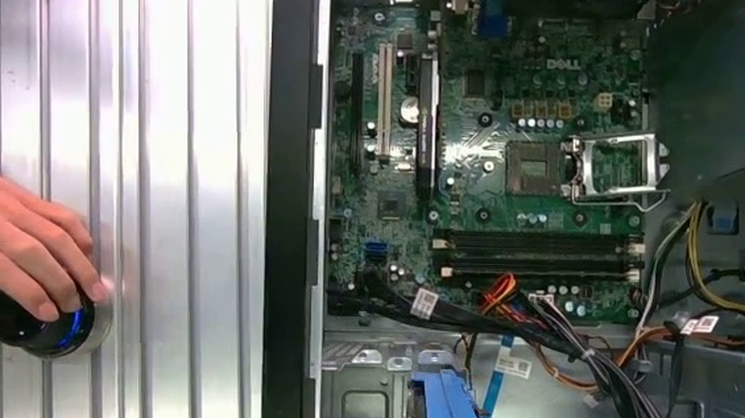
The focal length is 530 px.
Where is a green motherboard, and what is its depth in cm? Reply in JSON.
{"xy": [538, 85], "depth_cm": 40.5}
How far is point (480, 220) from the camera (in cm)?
40.4
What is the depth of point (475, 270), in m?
0.39
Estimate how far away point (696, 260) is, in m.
0.42
